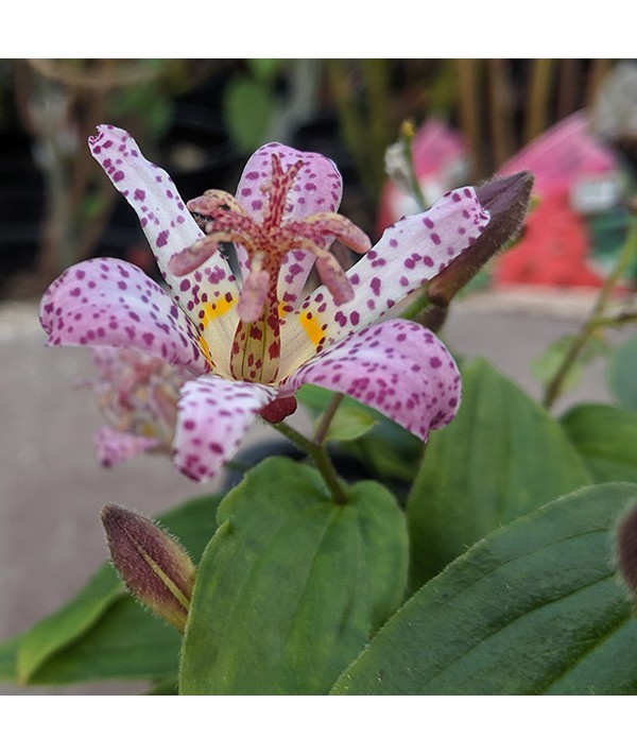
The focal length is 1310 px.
[request] What distance is the toad lily flower at x=267, y=298 from the camera at? Answer in cm. A rough figure will do. Just the number.
[reply] 13
[request] So how far away from us is the green leaf at x=292, y=585 in this picture? Answer in cm. A rough figure will do. Just the number.
[reply] 13
[request] Could you work out the distance between the green leaf at x=292, y=585 and the white petal with purple spot at x=384, y=274? Answer in cm. A rough figure will do. Just the number.
[reply] 3
[request] Distance of the toad lily flower at x=267, y=298 relative to point x=487, y=398? Answer in cm. A rough figure will do. Just the number.
[reply] 4
[request] Would you say the white petal with purple spot at x=384, y=274 lies more than 8 cm from where the camera is? Write 1 for yes and 0 for no.
[reply] 1
[request] distance camera point x=385, y=529
Answer in cm. A rough figure will do. Just the number.
[reply] 14
[request] Please tell me the depth of point x=196, y=509 as seen from the camera. Answer in cm. A rough figure will do. Just the number.
[reply] 17
[request] Which is nearer to the camera, would you say: point x=487, y=398 or point x=222, y=204?
[reply] point x=222, y=204
